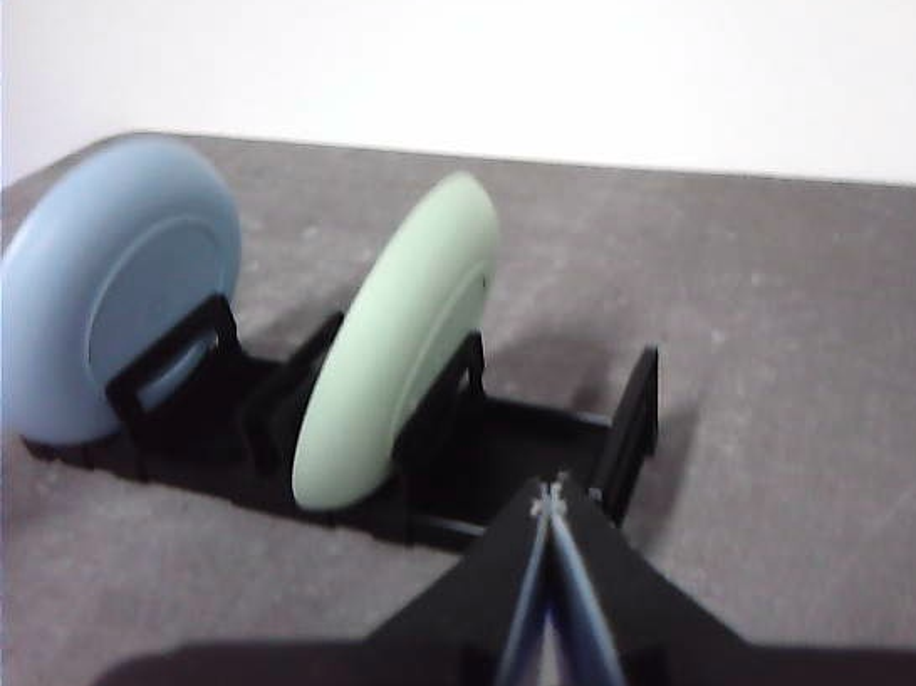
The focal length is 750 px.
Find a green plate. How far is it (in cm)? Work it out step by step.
Position in the image: (400, 363)
Endpoints: (299, 503), (488, 196)
Size in the image = sqrt((488 - 299)^2 + (503 - 196)^2) = 361 px
Actual size ≈ 17.7 cm
Distance = focal length * actual size / size in the image = 750 * 17.7 / 361 = 36.8 cm
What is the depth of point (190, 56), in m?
0.908
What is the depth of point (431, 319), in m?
0.348
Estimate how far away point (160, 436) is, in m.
0.485
